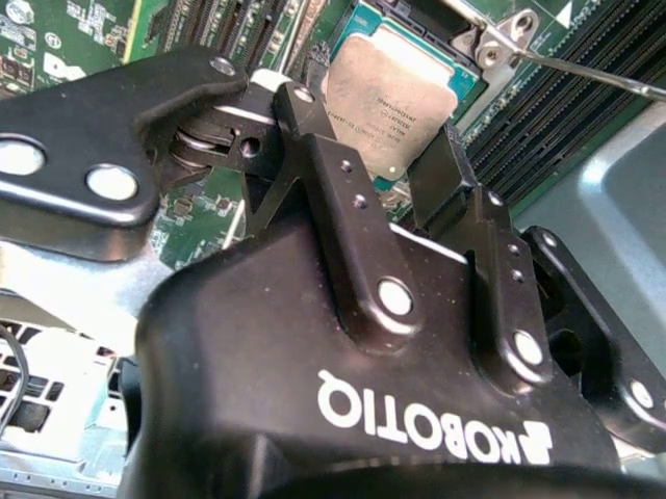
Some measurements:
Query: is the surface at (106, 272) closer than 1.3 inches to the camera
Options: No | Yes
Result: No
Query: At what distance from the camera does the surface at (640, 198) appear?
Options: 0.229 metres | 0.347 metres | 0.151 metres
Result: 0.151 metres
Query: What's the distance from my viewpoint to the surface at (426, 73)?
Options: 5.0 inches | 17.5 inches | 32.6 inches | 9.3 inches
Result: 5.0 inches
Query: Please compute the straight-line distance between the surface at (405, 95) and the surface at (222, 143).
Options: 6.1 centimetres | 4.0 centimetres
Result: 6.1 centimetres
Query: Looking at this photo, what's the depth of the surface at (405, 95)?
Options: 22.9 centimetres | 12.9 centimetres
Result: 12.9 centimetres
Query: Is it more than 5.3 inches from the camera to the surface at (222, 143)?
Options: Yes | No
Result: No
